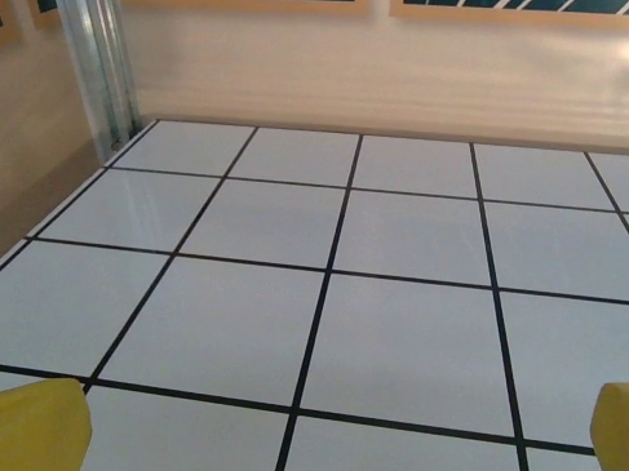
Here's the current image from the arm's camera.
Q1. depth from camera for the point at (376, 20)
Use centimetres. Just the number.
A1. 43.6

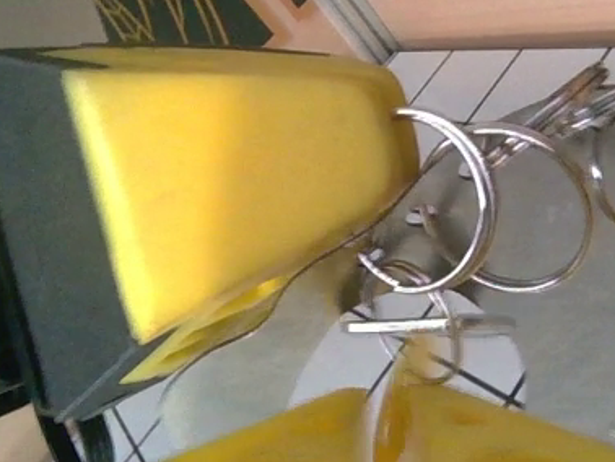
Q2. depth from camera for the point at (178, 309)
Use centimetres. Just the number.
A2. 8.0

